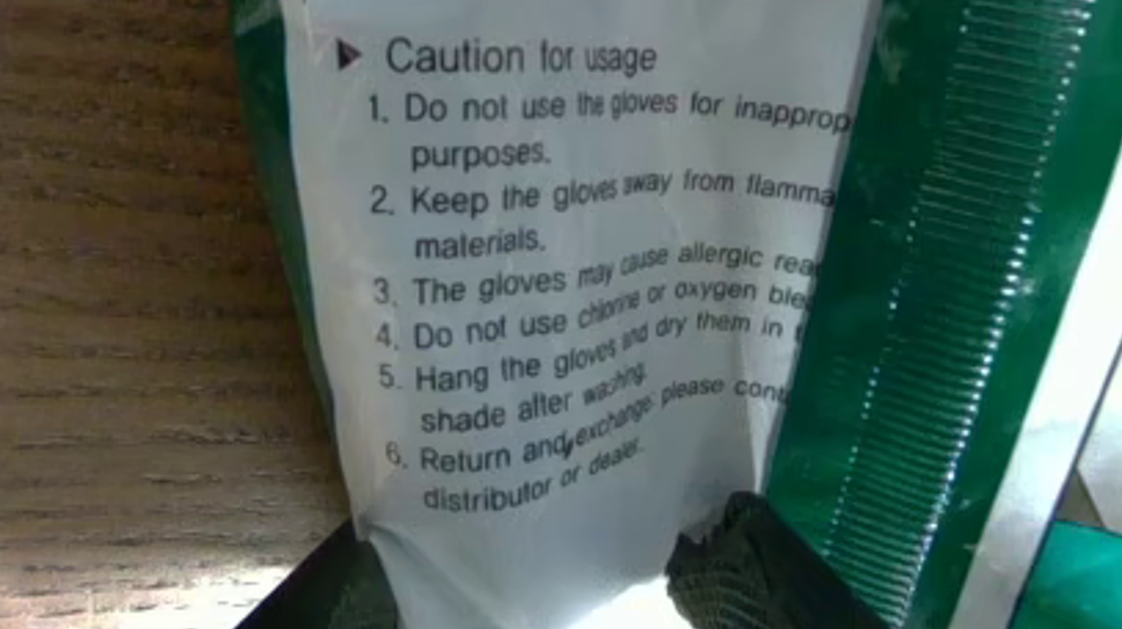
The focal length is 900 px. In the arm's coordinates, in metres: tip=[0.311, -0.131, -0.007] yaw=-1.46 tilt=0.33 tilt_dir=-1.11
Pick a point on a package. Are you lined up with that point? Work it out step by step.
Package: pixel (1104, 475)
Going straight down, the gripper lands at: (546, 542)
Gap right in the picture ≈ 0.057 m
Gap up in the picture ≈ 0.007 m
Picture right, in the arm's axes = (cos(yaw), sin(yaw)) = (cos(-1.46), sin(-1.46)) = (0.111, -0.994)
Picture up, in the arm's axes = (-sin(yaw), cos(yaw)) = (0.994, 0.111)
Move = gap right · picture right + gap up · picture up = 0.057 · (0.111, -0.994) + 0.007 · (0.994, 0.111) = (0.013, -0.056) m
New position = tip + move = (0.311, -0.131) + (0.013, -0.056) = (0.324, -0.187) m
Length of the move = √(0.013² + (-0.056)²) = 0.057 m
Lined up (within 0.02 m)? 0.057 ≥ 0.02, so no
